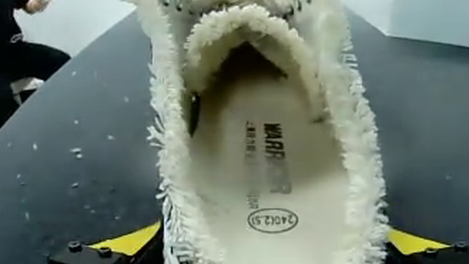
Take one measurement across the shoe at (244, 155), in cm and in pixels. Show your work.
Physical size ≈ 6.8 cm
Edge pixels: (158, 167), (376, 138)
Size in pixels = sqrt((376 - 158)^2 + (167 - 138)^2) = 220 px
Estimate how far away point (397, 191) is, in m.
0.15
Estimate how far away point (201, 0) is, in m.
0.16
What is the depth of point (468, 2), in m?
0.36
